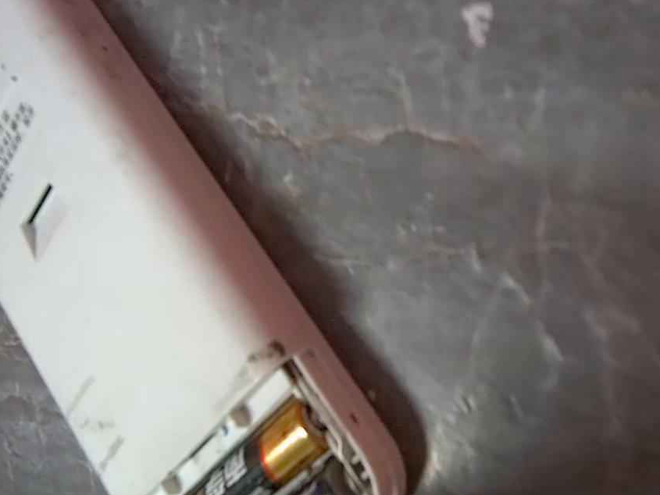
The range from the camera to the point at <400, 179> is 88 millimetres.
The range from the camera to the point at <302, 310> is 95 millimetres.
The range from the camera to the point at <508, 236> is 80 millimetres.
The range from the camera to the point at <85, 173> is 99 millimetres.
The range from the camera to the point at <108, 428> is 99 millimetres.
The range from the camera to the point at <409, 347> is 88 millimetres.
